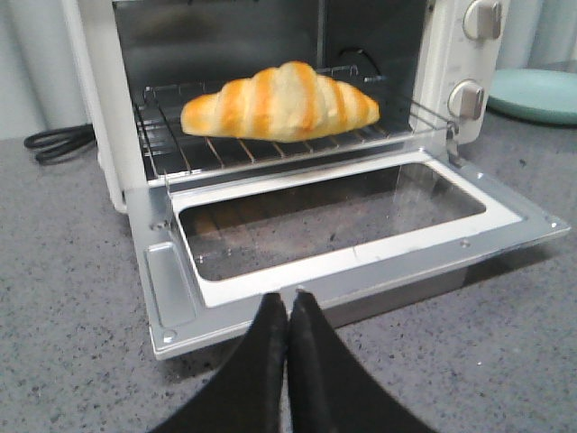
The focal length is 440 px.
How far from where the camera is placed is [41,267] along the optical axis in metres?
0.335

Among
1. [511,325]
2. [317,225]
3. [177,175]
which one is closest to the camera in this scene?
[511,325]

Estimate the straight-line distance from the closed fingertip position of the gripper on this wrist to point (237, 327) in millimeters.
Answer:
127

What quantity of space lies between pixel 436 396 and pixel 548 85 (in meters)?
0.594

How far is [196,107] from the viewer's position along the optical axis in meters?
0.329

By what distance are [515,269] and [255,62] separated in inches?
14.88

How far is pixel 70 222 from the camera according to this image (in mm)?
386

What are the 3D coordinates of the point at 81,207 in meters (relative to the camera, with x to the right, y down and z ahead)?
(-0.188, 0.008, 0.406)

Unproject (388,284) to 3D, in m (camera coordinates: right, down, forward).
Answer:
(0.058, 0.051, 0.263)

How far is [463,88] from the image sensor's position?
0.412 meters

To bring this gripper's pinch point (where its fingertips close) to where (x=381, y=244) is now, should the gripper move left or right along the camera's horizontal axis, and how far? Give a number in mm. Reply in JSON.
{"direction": "right", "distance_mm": 62}

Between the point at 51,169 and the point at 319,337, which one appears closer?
the point at 319,337

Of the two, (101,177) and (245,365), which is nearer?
(245,365)

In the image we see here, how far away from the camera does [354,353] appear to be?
10.31 inches

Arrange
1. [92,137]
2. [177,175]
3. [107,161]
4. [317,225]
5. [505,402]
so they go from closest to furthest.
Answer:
[505,402], [107,161], [177,175], [317,225], [92,137]

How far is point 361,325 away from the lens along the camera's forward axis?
28.0 cm

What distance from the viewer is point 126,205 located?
0.330 metres

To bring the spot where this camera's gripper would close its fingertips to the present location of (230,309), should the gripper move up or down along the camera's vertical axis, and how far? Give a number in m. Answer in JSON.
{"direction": "down", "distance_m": 0.029}

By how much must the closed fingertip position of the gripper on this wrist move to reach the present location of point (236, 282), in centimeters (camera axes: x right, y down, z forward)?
(-3.1, 1.7, 15.0)

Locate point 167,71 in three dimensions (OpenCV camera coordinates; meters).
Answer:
(-0.139, -0.145, 0.510)

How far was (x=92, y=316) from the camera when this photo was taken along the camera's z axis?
292 millimetres

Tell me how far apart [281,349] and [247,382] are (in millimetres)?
13

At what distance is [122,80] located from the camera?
0.294m

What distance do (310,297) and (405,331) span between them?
0.618 ft

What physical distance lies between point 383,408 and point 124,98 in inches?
11.09

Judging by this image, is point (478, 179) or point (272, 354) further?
point (478, 179)

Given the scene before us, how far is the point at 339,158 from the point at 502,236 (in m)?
0.152
